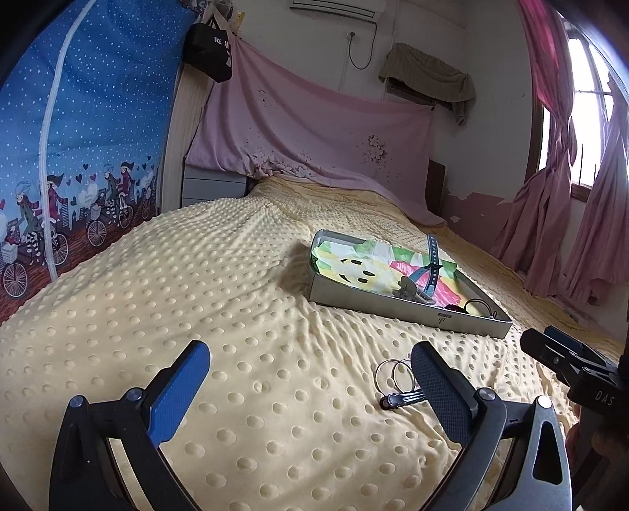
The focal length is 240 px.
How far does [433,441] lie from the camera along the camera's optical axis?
0.453 feet

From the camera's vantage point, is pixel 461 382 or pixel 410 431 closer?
pixel 461 382

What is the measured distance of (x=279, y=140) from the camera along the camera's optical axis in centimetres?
135.4

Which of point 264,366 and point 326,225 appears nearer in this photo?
point 264,366

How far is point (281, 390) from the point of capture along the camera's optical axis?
0.161 metres

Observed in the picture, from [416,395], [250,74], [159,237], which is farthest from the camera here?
[250,74]

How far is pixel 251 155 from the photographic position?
4.105 feet

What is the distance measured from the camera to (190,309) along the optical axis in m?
0.209

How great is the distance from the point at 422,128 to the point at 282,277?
190.4 centimetres

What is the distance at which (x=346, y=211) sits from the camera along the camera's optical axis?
1007mm

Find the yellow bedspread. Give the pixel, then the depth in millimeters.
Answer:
(236,299), 246 millimeters

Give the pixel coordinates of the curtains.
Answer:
[550, 220]

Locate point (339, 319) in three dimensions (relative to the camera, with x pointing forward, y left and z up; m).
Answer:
(0.256, -0.031, -0.049)

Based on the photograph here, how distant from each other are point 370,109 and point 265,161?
943mm

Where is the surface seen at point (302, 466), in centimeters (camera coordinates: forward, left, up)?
(11.4, 0.5, -11.8)

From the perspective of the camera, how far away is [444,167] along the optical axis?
5.360 feet

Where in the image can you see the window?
(590, 130)

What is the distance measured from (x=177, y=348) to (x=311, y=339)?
118 mm

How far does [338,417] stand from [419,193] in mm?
1861

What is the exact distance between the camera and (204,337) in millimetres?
181
